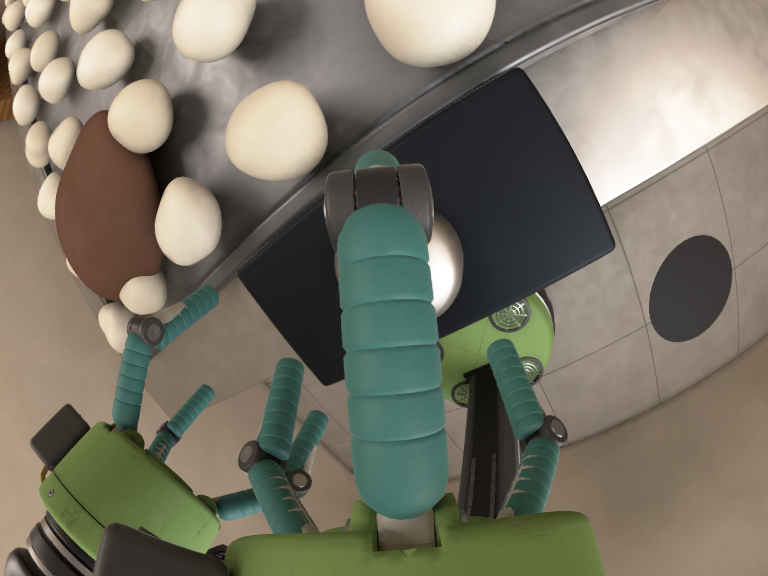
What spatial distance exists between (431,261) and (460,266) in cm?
2.7

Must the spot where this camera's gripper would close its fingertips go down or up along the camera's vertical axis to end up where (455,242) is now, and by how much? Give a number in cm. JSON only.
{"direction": "up", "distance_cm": 4.5}

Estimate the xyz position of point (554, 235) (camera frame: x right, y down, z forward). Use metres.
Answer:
(0.144, -0.044, 0.247)

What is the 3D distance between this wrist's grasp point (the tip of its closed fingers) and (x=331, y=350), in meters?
0.240

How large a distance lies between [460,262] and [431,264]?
0.026m

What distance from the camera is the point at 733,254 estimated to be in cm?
82.3

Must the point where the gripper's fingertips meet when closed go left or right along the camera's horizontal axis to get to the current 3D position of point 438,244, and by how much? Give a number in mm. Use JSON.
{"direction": "right", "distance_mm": 38}

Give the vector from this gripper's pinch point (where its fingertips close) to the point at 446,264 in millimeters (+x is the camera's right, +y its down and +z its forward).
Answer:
(45, -27, 113)

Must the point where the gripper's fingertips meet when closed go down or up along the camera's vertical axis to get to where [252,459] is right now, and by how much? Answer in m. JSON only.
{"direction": "down", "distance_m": 0.055}

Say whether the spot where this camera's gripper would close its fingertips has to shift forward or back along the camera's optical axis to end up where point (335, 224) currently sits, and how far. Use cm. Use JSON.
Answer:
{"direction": "back", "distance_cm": 8.5}

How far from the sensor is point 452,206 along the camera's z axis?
0.261 m

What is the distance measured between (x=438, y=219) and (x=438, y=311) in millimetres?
75

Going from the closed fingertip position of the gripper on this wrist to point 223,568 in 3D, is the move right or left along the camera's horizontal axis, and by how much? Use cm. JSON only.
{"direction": "left", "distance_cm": 2.8}

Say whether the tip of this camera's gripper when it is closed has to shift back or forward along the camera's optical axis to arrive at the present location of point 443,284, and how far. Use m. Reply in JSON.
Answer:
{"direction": "forward", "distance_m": 0.119}

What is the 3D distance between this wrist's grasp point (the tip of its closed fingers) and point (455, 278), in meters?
0.133

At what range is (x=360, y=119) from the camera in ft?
1.013

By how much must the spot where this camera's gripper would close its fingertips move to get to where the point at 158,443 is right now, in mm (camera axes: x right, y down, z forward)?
(-151, 93, 29)

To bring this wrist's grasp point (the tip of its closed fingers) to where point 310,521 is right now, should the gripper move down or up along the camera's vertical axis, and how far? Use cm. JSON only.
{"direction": "down", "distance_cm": 6.3}

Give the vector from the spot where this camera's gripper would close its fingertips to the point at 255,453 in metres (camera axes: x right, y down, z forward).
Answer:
(-0.051, 0.053, -0.027)

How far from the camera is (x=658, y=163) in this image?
0.258 meters
